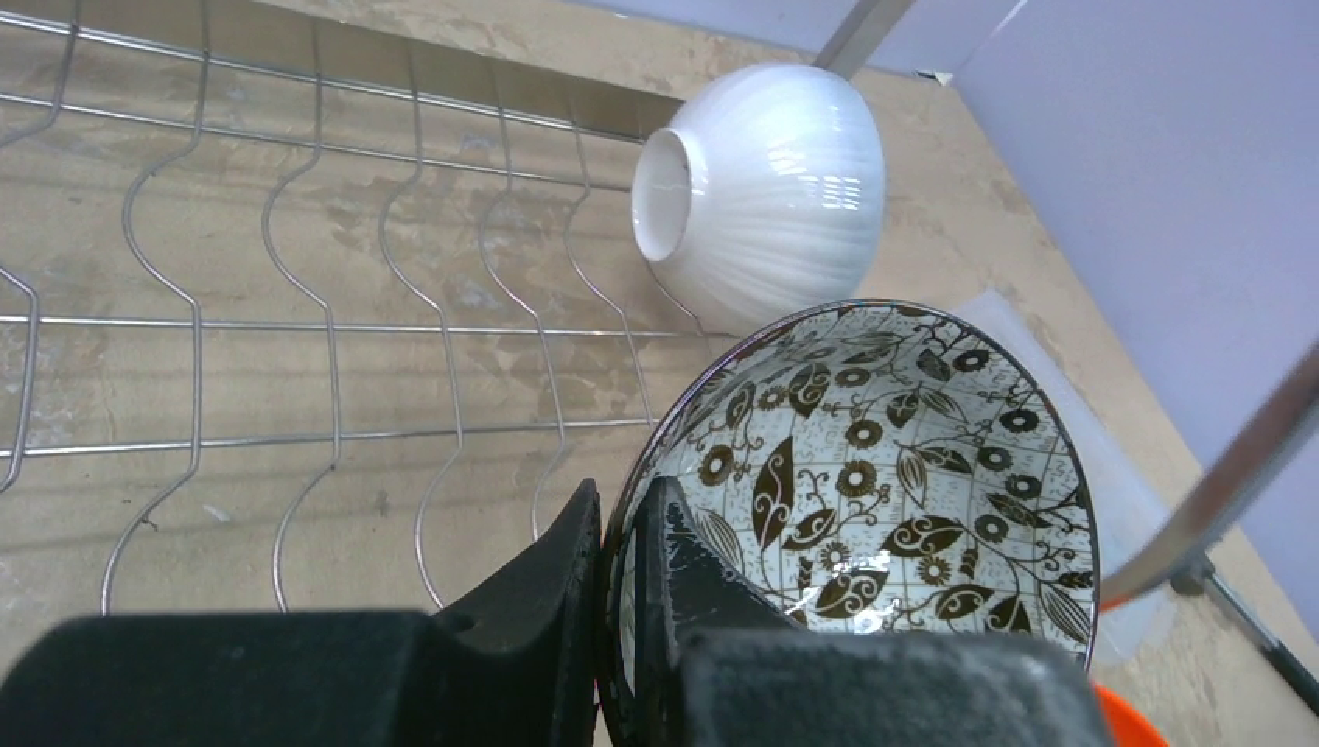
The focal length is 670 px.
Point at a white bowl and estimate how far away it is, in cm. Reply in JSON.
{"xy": [758, 179], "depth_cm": 24.0}
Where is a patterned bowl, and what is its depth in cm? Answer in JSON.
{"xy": [864, 447], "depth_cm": 15.6}
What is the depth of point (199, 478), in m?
0.229
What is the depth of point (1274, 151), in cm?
52.2
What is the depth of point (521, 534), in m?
0.271
